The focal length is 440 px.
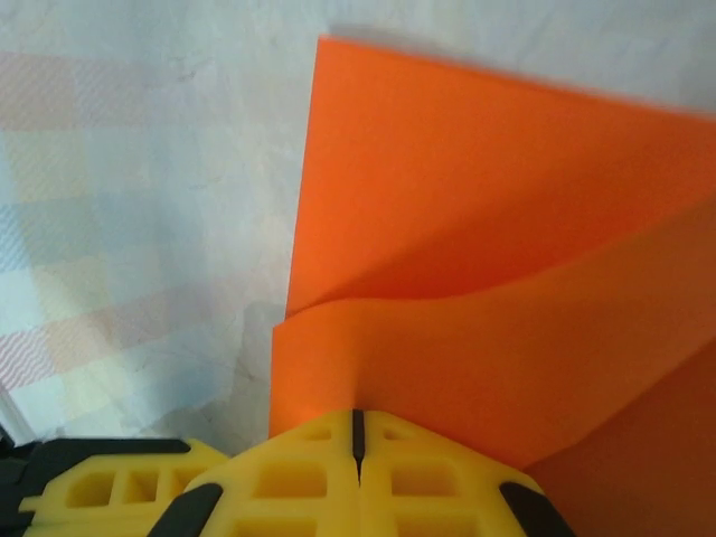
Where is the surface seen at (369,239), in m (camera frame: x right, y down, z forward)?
(0.003, -0.006, 0.081)

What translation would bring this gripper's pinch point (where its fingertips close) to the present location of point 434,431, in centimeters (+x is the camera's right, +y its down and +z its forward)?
(1.3, -0.6, -1.3)

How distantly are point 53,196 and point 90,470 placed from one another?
145 millimetres

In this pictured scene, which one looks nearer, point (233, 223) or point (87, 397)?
point (233, 223)

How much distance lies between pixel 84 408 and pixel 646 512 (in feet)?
0.976

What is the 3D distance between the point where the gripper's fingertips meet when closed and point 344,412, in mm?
7

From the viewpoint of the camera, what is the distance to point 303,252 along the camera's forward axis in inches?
3.71

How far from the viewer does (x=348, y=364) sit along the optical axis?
0.294 ft

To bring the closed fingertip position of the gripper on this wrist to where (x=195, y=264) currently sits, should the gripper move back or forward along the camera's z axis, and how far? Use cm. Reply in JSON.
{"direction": "forward", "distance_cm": 3.6}

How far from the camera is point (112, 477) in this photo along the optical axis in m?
0.117

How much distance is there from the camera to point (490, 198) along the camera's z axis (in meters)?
0.063

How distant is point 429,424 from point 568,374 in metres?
0.028

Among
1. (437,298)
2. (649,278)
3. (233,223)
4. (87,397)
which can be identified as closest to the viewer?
(649,278)

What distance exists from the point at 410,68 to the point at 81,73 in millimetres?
136

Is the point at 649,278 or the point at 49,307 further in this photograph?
the point at 49,307

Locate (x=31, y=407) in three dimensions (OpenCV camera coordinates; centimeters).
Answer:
(-30.3, 13.0, 41.1)

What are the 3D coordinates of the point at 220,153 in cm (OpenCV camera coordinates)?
(-3.2, -2.8, 10.6)

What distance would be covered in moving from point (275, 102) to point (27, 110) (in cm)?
17.7

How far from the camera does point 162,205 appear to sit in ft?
0.436

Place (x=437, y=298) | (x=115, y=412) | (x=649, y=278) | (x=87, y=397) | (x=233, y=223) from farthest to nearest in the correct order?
(x=87, y=397) > (x=115, y=412) > (x=233, y=223) > (x=437, y=298) > (x=649, y=278)

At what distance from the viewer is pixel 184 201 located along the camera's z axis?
12.4 cm

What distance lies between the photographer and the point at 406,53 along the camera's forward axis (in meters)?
0.067

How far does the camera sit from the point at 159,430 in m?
0.186

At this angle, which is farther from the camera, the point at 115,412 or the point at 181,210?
the point at 115,412

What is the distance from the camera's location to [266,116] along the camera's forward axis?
0.301 ft

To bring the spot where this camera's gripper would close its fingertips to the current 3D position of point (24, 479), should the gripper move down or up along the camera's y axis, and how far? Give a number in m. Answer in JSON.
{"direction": "down", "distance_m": 0.018}

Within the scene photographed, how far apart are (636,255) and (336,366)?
2.31 inches
